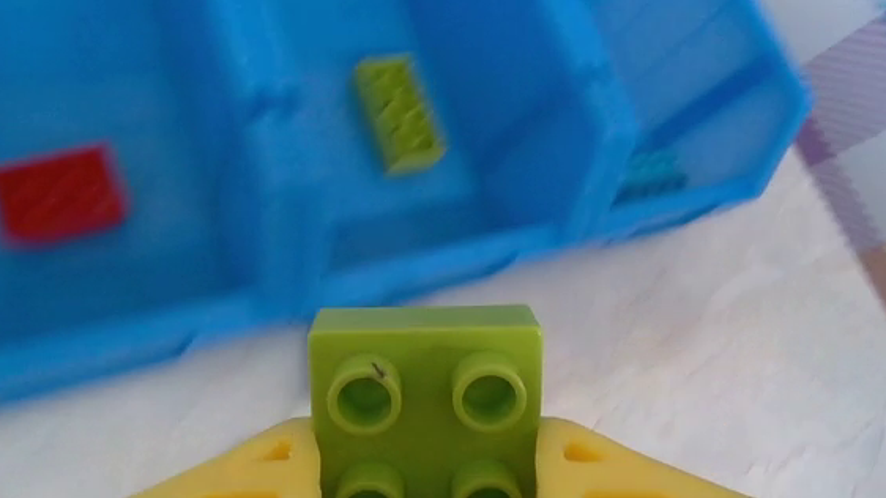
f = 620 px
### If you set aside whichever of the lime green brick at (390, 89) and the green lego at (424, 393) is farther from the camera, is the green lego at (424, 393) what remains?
Yes.

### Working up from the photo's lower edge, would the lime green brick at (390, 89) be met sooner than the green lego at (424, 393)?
No.

